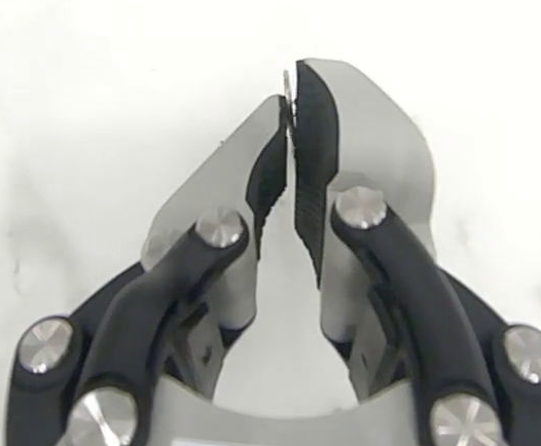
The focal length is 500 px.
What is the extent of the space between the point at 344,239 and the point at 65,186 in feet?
0.33

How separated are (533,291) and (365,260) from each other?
10.7 centimetres

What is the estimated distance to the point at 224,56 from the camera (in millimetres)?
146

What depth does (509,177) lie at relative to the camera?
0.16 meters

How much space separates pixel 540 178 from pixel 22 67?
168mm

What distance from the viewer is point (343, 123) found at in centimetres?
9.2

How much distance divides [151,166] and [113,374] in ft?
0.29

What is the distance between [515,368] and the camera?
73mm

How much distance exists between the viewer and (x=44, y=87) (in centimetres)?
14.5

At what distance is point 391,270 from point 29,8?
0.13 metres

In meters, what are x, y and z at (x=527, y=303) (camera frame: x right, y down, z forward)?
(0.082, 0.025, 0.163)

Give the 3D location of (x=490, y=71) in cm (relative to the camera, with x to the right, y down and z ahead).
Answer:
(7.3, -4.8, 15.2)

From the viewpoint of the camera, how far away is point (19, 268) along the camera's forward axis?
0.501 feet

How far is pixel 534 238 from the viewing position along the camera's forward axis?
16.0cm

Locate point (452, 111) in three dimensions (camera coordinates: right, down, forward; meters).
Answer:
(0.059, -0.035, 0.153)

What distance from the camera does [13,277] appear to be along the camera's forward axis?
153 mm

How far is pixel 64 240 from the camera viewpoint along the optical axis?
0.15 meters
